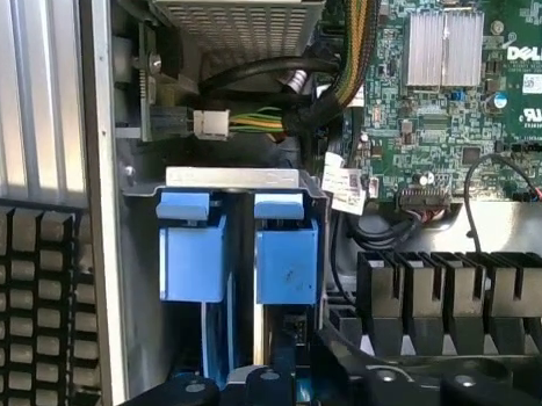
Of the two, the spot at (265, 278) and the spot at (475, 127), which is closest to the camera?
spot at (265, 278)

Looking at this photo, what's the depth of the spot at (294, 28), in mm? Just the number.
171

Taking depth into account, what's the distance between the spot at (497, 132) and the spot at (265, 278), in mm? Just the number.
207

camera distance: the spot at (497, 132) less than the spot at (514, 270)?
Nope.

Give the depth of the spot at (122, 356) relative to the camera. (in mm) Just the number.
151

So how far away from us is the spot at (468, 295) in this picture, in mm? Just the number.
226

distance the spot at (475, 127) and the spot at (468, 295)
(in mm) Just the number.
116

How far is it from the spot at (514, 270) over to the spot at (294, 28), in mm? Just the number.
158

